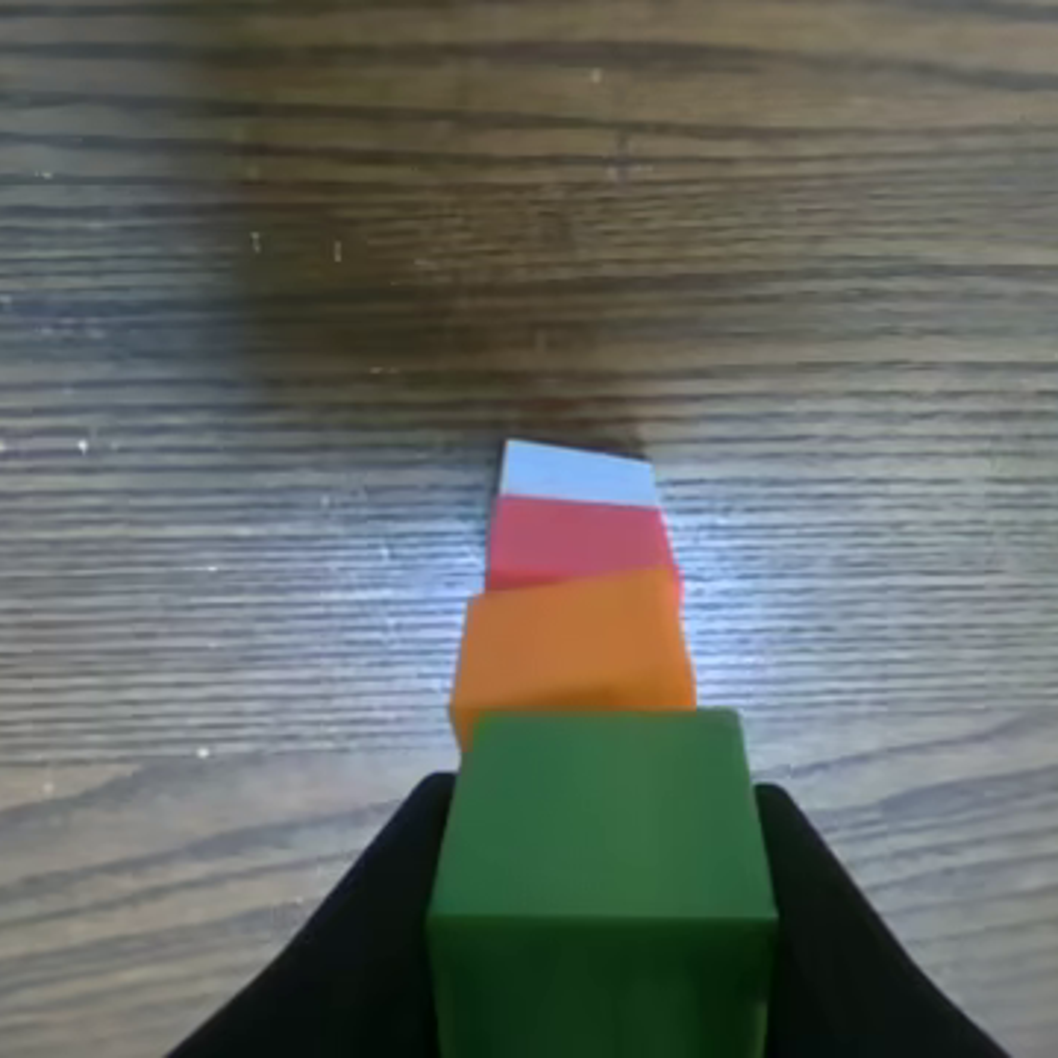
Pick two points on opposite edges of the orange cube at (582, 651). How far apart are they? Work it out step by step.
True span ~ 2.6 cm
Edges: (455, 674), (684, 633)
Span in pixels = sqrt((684 - 455)**2 + (674 - 633)**2) = 233 px
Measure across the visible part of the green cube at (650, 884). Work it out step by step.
True span ~ 2.5 cm
Edges: (436, 884), (768, 884)
Span in pixels = 768 - 436 = 332 px
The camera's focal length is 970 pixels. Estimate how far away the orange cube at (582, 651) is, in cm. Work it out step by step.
Distance = focal length * true span / span in pixels = 970 * 2.6 / 233 = 10.8 cm
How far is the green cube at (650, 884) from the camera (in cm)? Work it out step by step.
Distance = focal length * true span / span in pixels = 970 * 2.5 / 332 = 7.3 cm
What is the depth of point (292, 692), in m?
0.187
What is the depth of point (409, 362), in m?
0.164
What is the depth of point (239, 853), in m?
0.202
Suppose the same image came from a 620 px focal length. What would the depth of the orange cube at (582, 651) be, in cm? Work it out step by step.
Distance = focal length * true span / span in pixels = 620 * 2.6 / 233 = 6.9 cm
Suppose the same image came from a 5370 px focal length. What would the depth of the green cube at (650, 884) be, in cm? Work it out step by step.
Distance = focal length * true span / span in pixels = 5370 * 2.5 / 332 = 40.4 cm
